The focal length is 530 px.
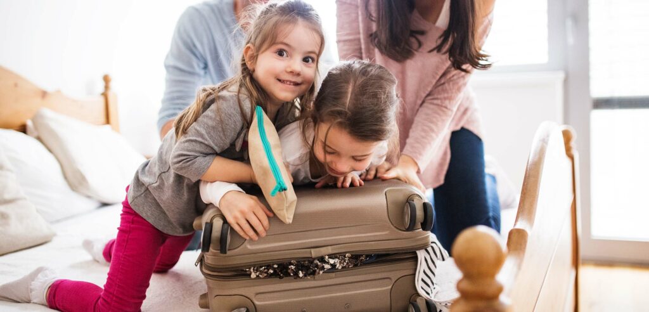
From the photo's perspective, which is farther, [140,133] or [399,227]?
[140,133]

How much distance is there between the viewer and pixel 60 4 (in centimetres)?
257

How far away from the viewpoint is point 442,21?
1470 millimetres

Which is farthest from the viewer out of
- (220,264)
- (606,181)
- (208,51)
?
(606,181)

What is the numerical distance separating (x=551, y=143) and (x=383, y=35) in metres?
0.51

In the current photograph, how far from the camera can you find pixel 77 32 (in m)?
2.68

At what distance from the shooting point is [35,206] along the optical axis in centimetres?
189

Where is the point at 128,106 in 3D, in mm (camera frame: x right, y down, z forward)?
(-1140, -286, 3115)

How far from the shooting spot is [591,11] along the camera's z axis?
2959 millimetres

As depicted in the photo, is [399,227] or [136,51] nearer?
[399,227]

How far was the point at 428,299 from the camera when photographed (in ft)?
3.38

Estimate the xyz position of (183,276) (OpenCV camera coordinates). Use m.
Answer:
(-0.38, 0.32, 1.42)

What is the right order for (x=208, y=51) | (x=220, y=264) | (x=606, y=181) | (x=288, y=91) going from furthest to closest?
(x=606, y=181) > (x=208, y=51) > (x=288, y=91) > (x=220, y=264)

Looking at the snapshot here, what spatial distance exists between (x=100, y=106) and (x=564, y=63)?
2627 mm

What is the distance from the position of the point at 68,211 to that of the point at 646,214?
9.50 ft

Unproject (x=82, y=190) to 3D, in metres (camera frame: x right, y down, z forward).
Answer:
(-0.98, 0.14, 2.17)

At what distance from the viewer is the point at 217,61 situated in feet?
6.16

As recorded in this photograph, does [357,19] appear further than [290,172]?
Yes

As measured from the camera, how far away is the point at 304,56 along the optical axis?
1.15m

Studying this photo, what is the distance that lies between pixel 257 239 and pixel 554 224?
69 centimetres

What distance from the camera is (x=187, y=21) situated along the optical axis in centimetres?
182

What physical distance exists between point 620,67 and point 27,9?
3.00 m

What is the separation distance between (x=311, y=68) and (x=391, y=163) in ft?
1.14
